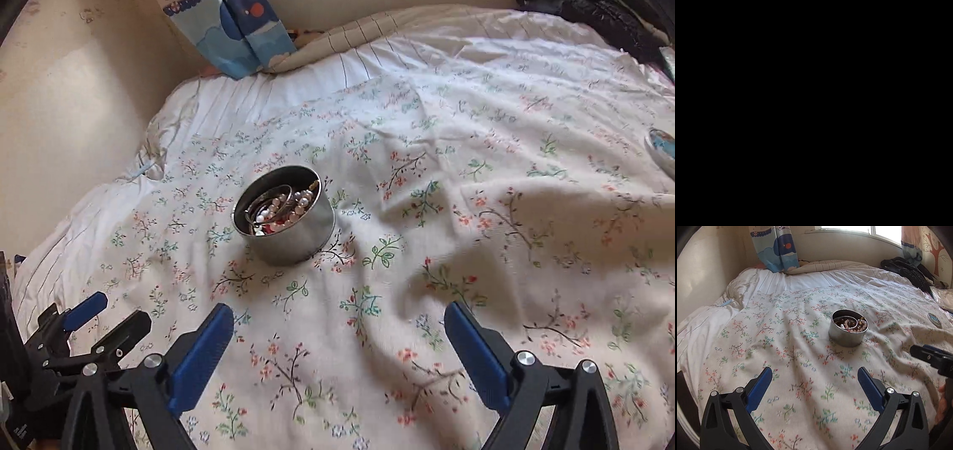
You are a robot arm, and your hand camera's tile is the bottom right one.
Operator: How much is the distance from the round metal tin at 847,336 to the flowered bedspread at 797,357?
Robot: 11.8 centimeters
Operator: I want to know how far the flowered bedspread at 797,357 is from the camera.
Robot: 22.3 centimeters
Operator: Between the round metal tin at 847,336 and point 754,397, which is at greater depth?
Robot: the round metal tin at 847,336
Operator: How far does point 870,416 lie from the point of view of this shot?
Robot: 12.1 centimeters
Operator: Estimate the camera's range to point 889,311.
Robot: 28.3 centimeters
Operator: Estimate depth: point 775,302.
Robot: 42.5 centimeters
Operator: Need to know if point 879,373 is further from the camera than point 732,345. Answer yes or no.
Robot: no
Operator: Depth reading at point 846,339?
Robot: 23.9 centimeters
